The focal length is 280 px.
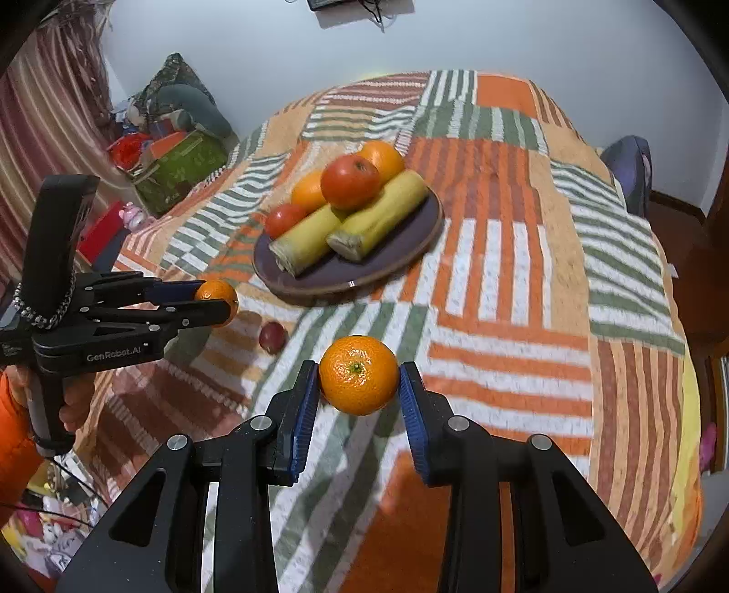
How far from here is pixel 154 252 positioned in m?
0.36

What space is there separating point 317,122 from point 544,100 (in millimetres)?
449

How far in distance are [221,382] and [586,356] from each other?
270mm

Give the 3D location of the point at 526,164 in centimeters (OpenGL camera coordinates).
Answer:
(22.0, 17.8, -28.5)

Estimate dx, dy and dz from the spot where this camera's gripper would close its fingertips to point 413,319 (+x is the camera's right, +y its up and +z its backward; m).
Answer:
(0.037, 0.025, -0.059)

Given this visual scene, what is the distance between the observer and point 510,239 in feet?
0.68

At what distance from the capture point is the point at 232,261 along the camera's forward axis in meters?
0.30

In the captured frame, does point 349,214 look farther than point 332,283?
Yes

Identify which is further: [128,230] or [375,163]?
[128,230]

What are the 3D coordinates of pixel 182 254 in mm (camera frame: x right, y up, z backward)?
(-258, 71, -355)

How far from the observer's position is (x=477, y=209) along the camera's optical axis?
0.791 feet

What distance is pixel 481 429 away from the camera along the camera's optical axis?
69 mm

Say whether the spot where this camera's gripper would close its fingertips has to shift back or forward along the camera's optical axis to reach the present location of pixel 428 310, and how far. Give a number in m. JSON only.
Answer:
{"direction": "forward", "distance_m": 0.060}

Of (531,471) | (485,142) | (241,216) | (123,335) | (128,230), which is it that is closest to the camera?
(531,471)

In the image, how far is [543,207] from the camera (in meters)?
0.22

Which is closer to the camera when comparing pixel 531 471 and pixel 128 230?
pixel 531 471

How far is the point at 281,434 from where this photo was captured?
0.07 m

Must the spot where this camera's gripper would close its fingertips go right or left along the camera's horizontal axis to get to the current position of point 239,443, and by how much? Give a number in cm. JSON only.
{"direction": "left", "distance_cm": 3.3}

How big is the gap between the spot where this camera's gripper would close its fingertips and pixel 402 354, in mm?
54

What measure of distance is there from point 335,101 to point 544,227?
45.6 cm

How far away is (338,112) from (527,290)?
1.476ft

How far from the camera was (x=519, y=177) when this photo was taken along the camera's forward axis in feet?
0.92

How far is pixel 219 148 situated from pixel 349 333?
1703 millimetres

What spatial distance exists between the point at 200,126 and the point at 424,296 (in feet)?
5.46

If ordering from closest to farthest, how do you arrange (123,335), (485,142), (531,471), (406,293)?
(531,471), (123,335), (406,293), (485,142)

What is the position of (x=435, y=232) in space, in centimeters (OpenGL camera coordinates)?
(6.5, 5.7, -22.1)

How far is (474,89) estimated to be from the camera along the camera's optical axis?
15.16 inches
